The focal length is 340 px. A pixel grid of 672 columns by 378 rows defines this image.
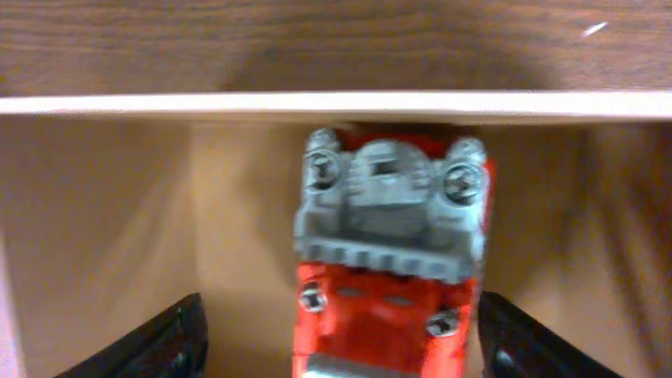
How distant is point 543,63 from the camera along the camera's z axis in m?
0.14

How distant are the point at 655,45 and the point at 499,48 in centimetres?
5.3

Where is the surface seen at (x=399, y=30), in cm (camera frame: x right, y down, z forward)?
(2.9, -6.8, 14.7)

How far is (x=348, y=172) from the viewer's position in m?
0.11

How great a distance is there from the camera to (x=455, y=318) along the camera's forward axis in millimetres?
102

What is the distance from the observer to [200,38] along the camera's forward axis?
172 mm

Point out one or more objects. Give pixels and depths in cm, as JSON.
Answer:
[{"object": "red toy car", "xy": [390, 261], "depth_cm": 10.2}]

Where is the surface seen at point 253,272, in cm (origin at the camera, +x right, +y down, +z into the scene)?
(-4.2, 4.5, 17.9)

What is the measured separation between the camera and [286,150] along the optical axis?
16.5 centimetres

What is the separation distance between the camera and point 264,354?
18.6 cm

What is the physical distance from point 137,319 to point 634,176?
0.703 feet

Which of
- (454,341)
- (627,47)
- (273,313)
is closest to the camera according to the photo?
(454,341)

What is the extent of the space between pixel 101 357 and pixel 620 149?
0.577 feet

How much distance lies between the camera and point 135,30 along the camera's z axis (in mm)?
181

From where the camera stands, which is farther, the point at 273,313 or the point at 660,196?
the point at 273,313

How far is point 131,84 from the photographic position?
0.19 metres

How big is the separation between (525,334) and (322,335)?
61 millimetres

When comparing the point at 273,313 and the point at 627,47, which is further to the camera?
the point at 273,313
